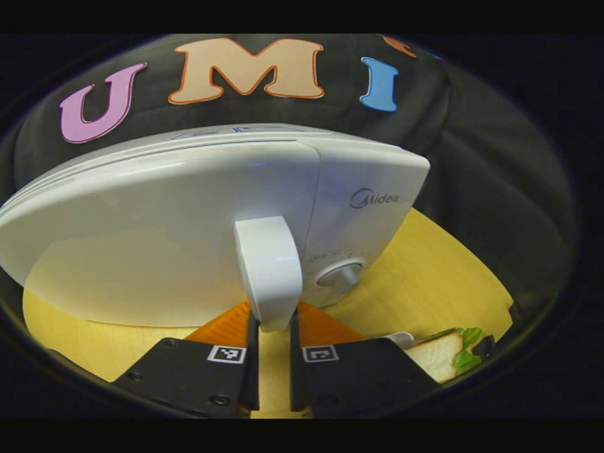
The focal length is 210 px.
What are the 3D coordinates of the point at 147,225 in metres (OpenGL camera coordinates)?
(-0.075, 0.001, -0.077)

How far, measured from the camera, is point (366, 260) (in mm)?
163

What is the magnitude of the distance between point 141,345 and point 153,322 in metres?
0.057

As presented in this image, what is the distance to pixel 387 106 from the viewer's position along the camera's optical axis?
442 millimetres

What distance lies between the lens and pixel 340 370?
59 millimetres

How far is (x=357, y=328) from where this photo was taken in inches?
9.07

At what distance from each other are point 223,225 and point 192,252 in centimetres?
2.8

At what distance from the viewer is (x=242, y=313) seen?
115mm

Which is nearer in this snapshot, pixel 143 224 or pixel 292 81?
pixel 143 224

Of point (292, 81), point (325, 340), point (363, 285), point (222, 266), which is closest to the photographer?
point (325, 340)

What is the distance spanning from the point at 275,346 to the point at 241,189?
0.709ft

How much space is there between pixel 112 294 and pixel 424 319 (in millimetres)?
396

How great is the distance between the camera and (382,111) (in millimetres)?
446

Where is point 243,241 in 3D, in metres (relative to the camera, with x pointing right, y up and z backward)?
(-0.026, -0.007, -0.084)

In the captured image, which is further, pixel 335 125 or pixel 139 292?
pixel 335 125

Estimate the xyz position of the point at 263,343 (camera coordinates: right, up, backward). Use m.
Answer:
(-0.042, -0.161, -0.200)

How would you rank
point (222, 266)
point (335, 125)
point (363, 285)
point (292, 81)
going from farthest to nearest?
point (335, 125) > point (292, 81) > point (363, 285) > point (222, 266)

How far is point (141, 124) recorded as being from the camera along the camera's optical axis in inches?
11.04

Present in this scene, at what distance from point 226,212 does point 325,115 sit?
0.476 m

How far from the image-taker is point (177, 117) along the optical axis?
1.028 feet

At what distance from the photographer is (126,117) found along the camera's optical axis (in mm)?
249

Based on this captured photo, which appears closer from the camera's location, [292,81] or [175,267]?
[175,267]
